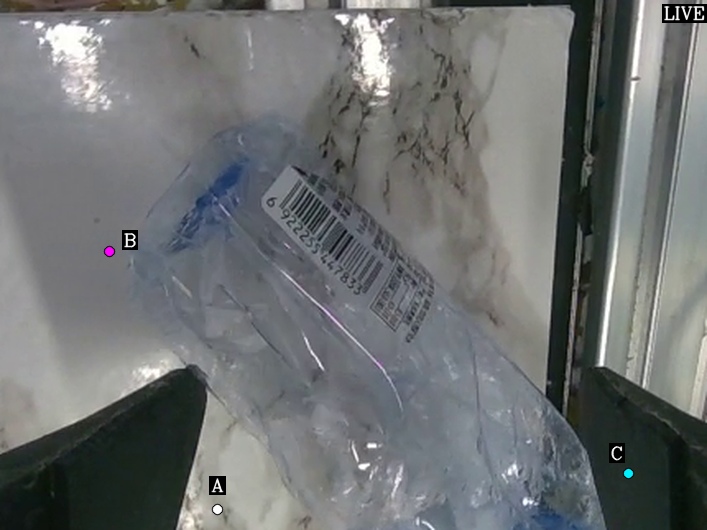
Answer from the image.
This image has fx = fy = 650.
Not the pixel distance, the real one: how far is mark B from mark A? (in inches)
3.2
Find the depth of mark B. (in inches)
6.2
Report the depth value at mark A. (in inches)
7.3
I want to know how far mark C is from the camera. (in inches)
4.4
